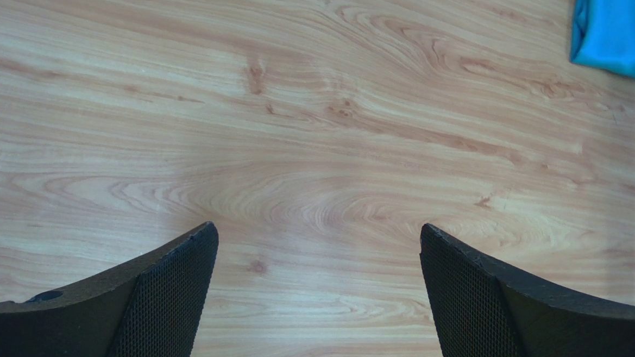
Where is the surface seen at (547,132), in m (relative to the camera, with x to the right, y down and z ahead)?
(0.292, -0.058, 0.443)

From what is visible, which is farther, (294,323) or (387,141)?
(387,141)

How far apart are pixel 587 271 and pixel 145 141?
21.12 inches

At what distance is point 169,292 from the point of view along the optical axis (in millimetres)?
102

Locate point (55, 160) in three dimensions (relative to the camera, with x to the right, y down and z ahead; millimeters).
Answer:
(-197, -13, 264)

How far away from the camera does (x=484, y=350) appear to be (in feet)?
0.297

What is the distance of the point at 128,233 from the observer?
10.88 inches

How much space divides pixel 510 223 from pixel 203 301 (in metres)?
0.388

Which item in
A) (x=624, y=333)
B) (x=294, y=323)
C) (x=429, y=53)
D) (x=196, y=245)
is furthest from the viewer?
(x=429, y=53)

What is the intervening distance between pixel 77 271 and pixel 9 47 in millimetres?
173

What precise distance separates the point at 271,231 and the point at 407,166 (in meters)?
0.157

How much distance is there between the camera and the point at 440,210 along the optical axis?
0.377 m

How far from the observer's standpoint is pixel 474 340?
96 millimetres

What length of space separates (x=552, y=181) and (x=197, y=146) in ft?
1.388

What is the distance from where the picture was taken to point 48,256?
0.844ft

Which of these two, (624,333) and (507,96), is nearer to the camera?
(624,333)

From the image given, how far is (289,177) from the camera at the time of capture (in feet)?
1.065

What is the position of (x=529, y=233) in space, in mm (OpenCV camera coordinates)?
(255, 67, 419)

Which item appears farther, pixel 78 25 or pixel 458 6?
pixel 458 6

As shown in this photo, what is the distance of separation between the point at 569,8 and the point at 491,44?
0.519 ft

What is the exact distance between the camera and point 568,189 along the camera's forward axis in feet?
1.466

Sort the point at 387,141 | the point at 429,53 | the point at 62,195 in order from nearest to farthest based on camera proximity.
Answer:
the point at 62,195, the point at 387,141, the point at 429,53

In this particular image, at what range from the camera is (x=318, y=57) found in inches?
13.60
